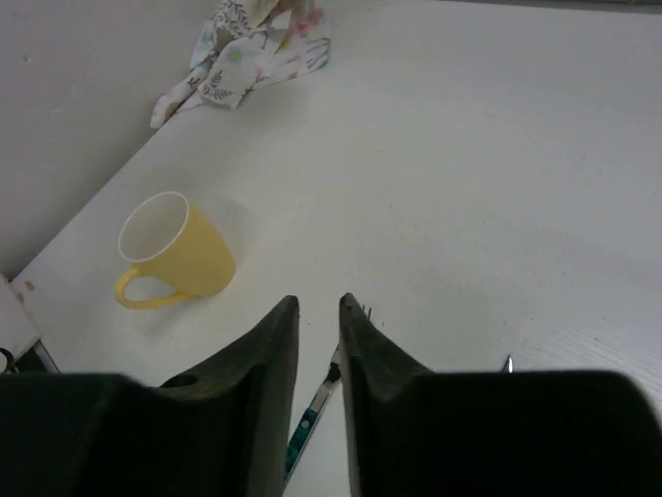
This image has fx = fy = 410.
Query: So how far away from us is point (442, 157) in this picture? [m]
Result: 0.431 m
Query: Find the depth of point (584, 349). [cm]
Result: 29.5 cm
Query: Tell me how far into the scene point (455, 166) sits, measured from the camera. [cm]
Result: 41.9 cm
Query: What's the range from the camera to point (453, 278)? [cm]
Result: 36.0 cm
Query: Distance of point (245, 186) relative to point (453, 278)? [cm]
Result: 29.2 cm
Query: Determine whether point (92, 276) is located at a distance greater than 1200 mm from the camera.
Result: No
